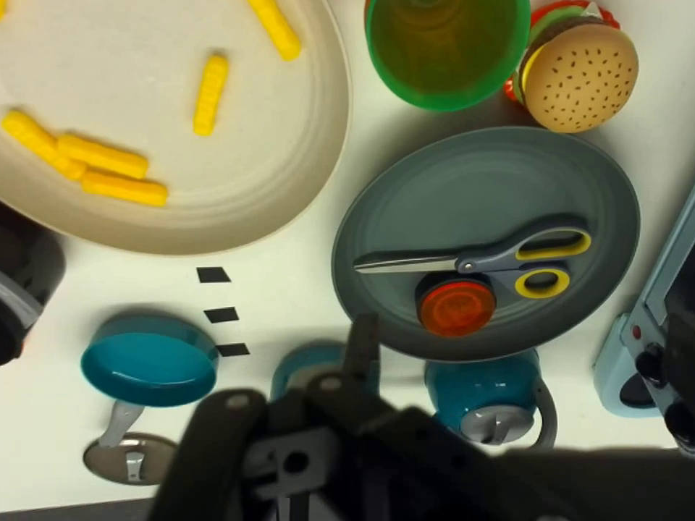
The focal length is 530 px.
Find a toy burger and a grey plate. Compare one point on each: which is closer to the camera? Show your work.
Toy burger: pixel (574, 78), depth ≈ 30.5 cm
Grey plate: pixel (503, 176), depth ≈ 40.6 cm
Compare the depths: 30.5 < 40.6
Closer to the camera: toy burger
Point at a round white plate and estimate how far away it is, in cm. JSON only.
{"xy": [91, 62], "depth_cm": 32.2}
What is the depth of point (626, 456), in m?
0.096
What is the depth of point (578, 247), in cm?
44.5
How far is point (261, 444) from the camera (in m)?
0.104
